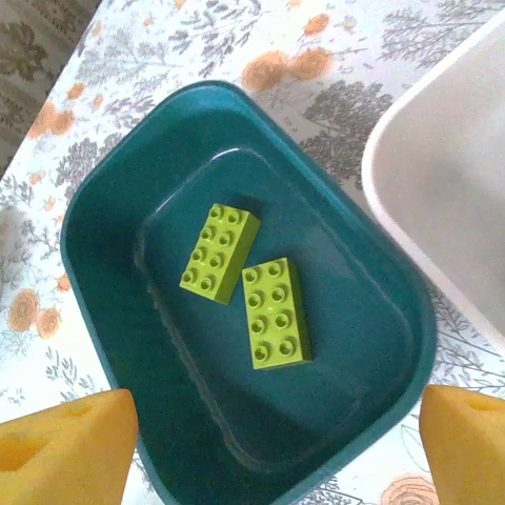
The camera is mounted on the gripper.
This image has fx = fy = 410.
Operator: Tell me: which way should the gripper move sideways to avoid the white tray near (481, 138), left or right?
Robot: left
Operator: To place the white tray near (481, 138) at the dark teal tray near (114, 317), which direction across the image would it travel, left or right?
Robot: left
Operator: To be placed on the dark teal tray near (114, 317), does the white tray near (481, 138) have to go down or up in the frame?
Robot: down
